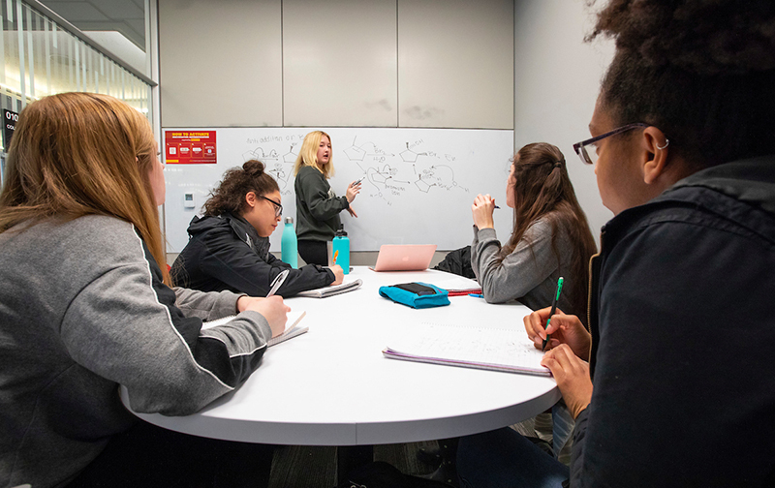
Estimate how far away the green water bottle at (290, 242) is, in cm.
198.3
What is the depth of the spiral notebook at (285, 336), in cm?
92.1
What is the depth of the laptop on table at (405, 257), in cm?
195.6
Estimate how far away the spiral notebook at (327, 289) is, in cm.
141.3
